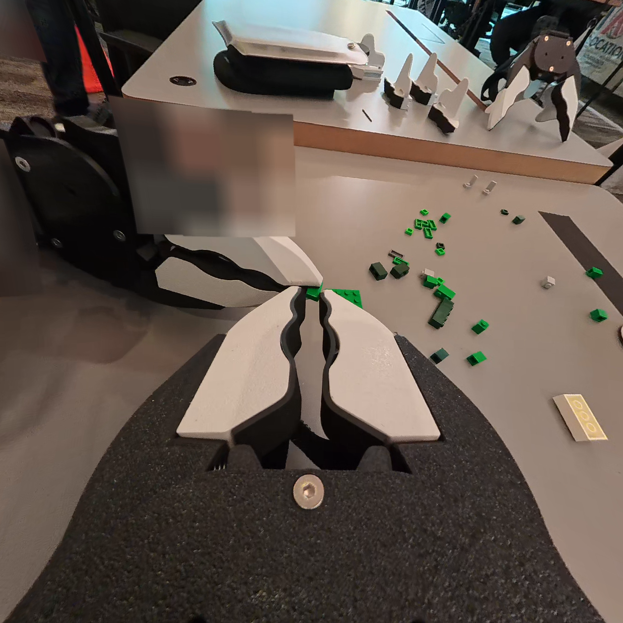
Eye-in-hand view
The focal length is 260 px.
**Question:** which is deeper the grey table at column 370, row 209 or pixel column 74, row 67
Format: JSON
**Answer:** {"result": "pixel column 74, row 67"}

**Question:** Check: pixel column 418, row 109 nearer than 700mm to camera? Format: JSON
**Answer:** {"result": true}

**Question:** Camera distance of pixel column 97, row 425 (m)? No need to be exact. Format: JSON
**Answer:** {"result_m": 0.16}

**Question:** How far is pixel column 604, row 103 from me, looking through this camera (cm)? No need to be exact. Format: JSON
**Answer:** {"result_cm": 330}

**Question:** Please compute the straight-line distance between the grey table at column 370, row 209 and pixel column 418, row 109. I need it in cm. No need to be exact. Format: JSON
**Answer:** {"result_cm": 28}

